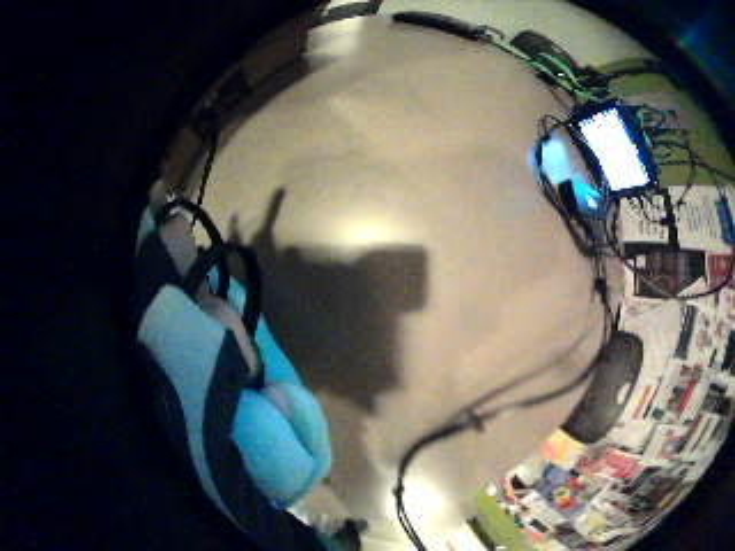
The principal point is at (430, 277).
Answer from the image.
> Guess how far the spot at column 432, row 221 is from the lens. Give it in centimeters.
12.2 cm
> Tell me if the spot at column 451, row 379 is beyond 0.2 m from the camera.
no
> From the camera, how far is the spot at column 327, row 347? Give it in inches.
4.1 in
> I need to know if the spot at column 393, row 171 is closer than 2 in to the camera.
no
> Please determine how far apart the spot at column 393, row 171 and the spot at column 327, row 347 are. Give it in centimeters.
12.6 cm
